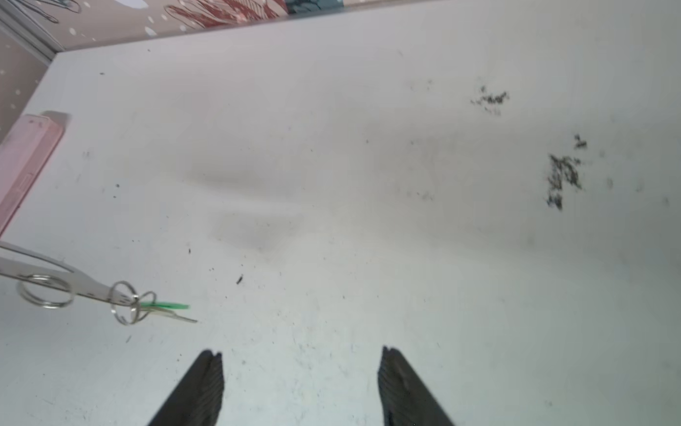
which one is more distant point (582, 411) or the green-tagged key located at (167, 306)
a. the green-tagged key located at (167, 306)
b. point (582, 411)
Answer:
a.
